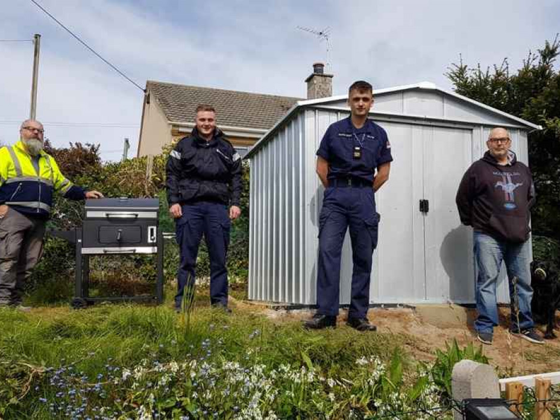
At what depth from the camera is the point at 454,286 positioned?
524 cm

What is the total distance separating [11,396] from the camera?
7.54 feet

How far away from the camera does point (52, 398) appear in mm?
2329

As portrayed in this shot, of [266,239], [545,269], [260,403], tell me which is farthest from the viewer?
[266,239]

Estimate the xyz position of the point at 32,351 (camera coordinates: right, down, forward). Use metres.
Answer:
(-1.36, 0.78, 2.71)

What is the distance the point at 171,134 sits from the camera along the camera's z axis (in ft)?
46.2

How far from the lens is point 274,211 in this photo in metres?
5.99

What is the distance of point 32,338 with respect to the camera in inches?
116

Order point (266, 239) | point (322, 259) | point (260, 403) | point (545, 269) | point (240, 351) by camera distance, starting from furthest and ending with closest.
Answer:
point (266, 239) → point (545, 269) → point (322, 259) → point (240, 351) → point (260, 403)

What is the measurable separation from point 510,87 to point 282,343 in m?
6.49

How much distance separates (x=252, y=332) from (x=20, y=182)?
284 centimetres

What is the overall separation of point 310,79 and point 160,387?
11.0 m

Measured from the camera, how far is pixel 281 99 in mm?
18953

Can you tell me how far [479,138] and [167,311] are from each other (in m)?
3.97

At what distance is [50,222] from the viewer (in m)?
7.05

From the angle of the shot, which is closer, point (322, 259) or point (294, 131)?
point (322, 259)

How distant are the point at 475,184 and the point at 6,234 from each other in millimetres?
4263

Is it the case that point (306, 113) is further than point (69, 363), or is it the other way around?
point (306, 113)

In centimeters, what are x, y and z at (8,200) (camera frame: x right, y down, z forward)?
(-250, -9, 455)

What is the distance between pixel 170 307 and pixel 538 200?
5.74 m

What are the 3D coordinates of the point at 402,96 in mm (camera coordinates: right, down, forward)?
(1340, -1235, 5378)

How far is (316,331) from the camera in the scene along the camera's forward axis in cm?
364
